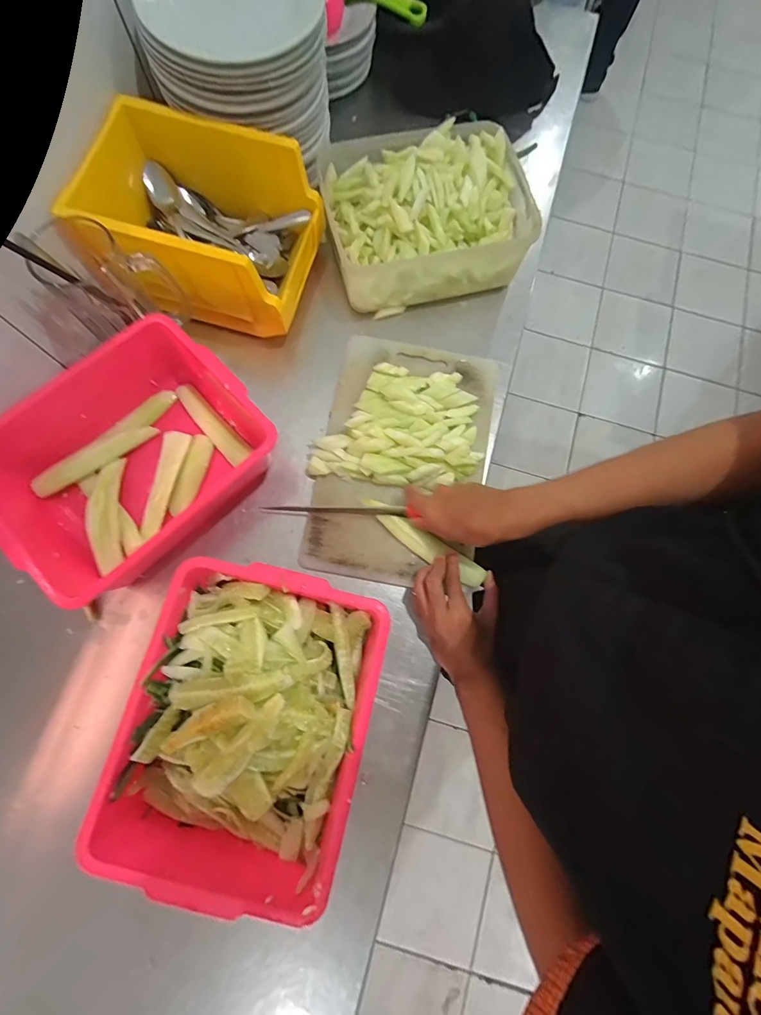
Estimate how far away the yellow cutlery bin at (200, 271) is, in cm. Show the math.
Endpoints: (73, 174), (315, 260)
Physical size ~ 35.4 cm
Size in pixels = sqrt((315 - 73)**2 + (260 - 174)**2) = 257 px
Focal length ~ 400 px
Distance from the camera = focal length * physical size / size in pixels = 400 * 35.4 / 257 = 55.1 cm
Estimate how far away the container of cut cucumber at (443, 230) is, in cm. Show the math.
Endpoints: (331, 234), (530, 187)
Physical size ~ 30.6 cm
Size in pixels = sqrt((530 - 331)**2 + (234 - 187)**2) = 204 px
Distance from the camera = focal length * physical size / size in pixels = 400 * 30.6 / 204 = 60.0 cm
